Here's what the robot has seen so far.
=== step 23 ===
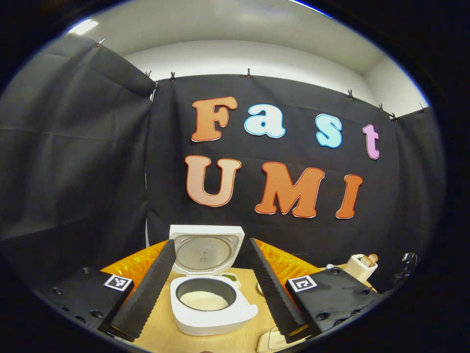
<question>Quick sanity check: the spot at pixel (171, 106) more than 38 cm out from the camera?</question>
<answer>Yep</answer>
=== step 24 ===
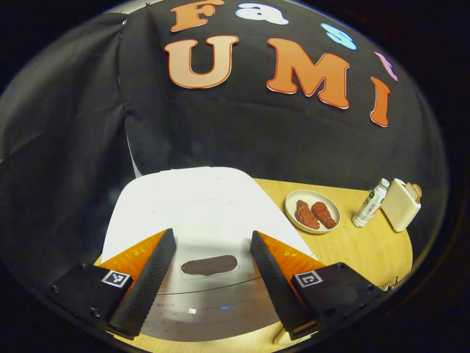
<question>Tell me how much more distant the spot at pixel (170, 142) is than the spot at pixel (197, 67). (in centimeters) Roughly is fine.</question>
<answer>It's 24 cm deeper.</answer>
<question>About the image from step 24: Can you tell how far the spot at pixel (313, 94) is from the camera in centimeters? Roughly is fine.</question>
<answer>The camera is 45 cm from the spot at pixel (313, 94).</answer>
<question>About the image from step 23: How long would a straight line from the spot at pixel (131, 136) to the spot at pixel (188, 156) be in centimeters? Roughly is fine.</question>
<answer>Approximately 37 cm.</answer>
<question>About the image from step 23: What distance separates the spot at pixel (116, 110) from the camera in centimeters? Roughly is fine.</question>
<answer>I'd say 58 cm.</answer>
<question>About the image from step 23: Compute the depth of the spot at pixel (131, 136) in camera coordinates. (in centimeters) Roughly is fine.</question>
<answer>Approximately 72 cm.</answer>
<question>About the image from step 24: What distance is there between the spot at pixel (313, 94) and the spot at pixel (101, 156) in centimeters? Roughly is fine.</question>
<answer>approx 93 cm</answer>
